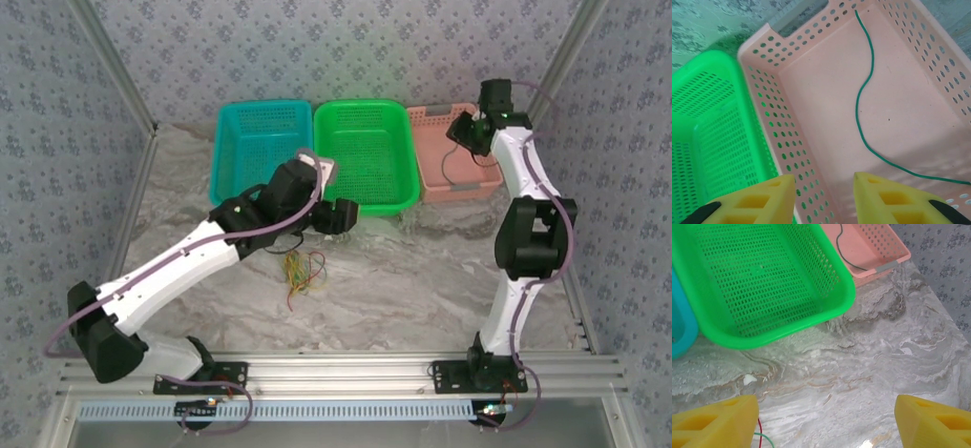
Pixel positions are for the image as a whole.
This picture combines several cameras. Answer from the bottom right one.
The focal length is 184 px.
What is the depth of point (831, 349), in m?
0.39
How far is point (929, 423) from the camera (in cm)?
6.4
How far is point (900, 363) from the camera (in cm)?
43.2
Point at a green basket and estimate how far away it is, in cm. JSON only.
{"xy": [845, 301], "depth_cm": 32.6}
